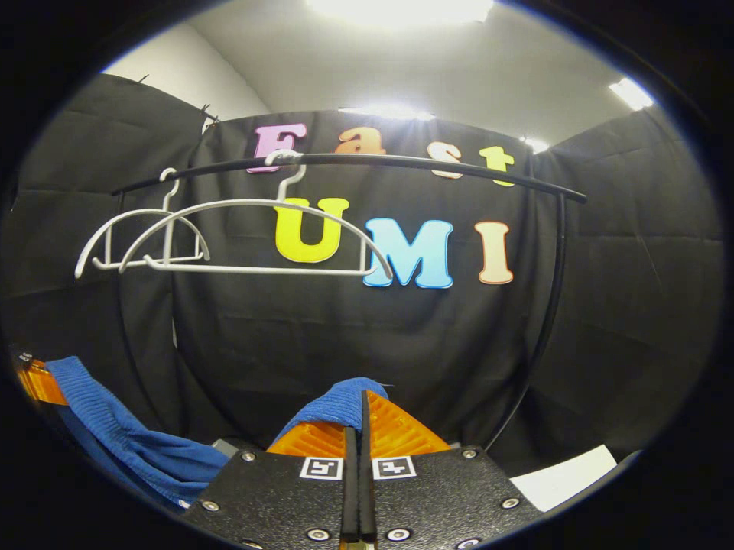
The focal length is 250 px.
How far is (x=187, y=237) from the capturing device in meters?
0.900

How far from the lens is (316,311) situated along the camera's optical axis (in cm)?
96.4

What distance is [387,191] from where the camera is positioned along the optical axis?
3.421 feet

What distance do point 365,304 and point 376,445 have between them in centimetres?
91.0

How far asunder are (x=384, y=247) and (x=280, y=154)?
75.7 cm

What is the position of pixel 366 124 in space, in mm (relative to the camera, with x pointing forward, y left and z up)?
(1029, -6, 873)

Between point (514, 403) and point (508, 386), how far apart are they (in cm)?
11.8

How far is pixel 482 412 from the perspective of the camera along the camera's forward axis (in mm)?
1012

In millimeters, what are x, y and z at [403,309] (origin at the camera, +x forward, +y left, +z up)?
(993, -150, -162)

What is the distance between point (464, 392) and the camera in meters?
1.020

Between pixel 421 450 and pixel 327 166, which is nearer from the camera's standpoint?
pixel 421 450

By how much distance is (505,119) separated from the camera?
6.669 ft

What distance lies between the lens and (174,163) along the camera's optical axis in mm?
806

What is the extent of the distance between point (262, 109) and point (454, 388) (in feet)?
11.596

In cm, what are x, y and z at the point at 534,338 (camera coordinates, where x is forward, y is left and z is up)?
(85.5, -73.3, -30.8)

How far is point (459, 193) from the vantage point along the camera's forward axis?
101.8 centimetres

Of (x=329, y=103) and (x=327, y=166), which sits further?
(x=329, y=103)

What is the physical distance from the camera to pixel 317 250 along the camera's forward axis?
1.040 meters

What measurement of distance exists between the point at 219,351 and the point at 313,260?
63.1cm

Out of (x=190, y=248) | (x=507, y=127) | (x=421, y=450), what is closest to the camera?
(x=421, y=450)

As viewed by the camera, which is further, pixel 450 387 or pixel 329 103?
pixel 329 103

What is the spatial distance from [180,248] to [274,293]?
1.754 feet

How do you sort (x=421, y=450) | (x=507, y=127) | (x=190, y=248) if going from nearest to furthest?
(x=421, y=450) < (x=190, y=248) < (x=507, y=127)
